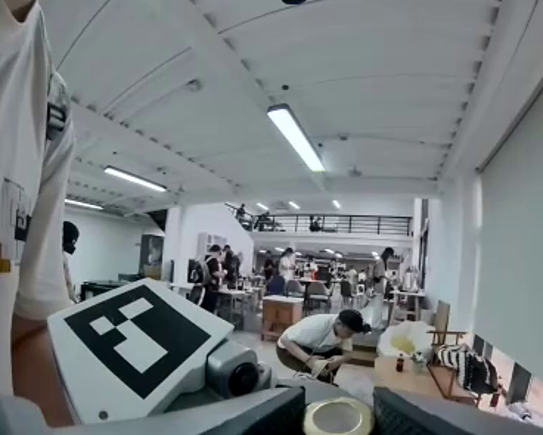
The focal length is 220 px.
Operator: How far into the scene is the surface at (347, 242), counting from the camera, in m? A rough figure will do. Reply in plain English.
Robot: About 4.9 meters from the camera.
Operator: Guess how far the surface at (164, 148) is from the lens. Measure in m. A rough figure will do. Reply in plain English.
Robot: It's about 3.7 meters away.
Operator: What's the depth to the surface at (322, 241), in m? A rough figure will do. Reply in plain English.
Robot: 5.1 meters, roughly.
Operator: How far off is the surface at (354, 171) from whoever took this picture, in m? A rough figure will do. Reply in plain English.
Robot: Depth: 2.8 meters.
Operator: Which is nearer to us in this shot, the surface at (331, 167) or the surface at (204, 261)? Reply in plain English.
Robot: The surface at (331, 167).
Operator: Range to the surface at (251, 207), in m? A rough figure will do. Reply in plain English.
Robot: 5.8 meters, roughly.
